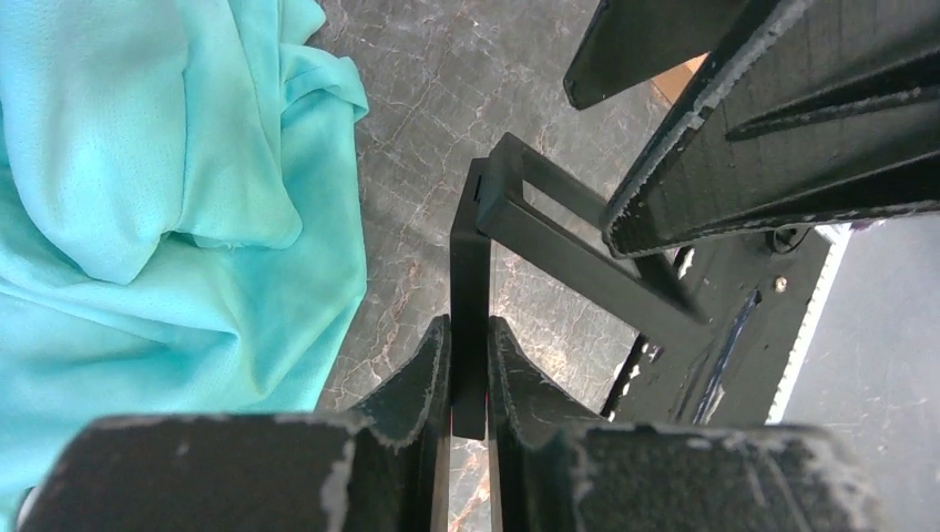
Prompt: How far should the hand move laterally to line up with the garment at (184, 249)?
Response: left 11.7 cm

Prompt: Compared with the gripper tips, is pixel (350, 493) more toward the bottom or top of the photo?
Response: bottom

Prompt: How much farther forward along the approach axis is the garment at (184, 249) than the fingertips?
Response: about 4.9 cm

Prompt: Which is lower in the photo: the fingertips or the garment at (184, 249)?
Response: the fingertips

